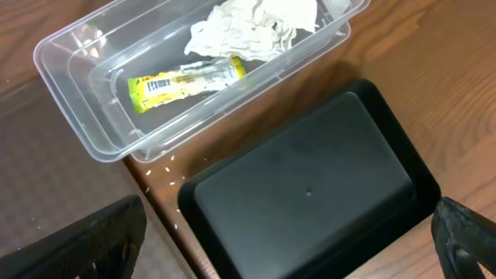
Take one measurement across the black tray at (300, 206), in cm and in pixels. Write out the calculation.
True size: about 28.1 cm
Edges: (211, 261), (409, 142)
Size in pixels = sqrt((409 - 211)^2 + (261 - 142)^2) = 231 px
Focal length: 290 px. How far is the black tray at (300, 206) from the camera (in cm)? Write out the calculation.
Distance from the camera = focal length * true size / size in pixels = 290 * 28.1 / 231 = 35.3 cm
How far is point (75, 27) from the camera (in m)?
0.27
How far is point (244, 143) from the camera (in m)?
0.37
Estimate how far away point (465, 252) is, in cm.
8.0
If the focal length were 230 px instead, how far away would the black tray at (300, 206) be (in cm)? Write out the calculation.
Distance from the camera = focal length * true size / size in pixels = 230 * 28.1 / 231 = 28.0 cm
